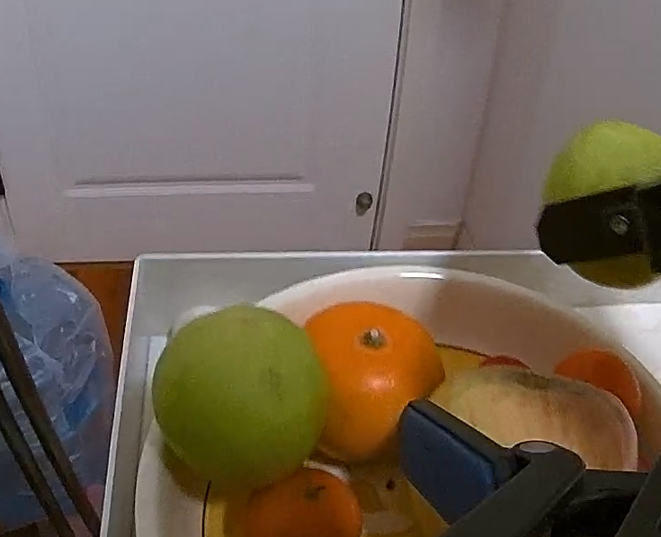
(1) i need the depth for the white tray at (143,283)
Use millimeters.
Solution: Roughly 257 mm.
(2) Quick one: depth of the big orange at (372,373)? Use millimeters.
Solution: Approximately 221 mm.
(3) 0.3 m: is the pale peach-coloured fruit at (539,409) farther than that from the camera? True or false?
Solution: false
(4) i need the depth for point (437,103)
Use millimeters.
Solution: The camera is 1249 mm from point (437,103).
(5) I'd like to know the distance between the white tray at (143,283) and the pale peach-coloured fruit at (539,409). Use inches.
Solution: My estimate is 6.2 in.
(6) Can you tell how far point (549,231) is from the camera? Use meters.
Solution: Looks like 0.178 m.
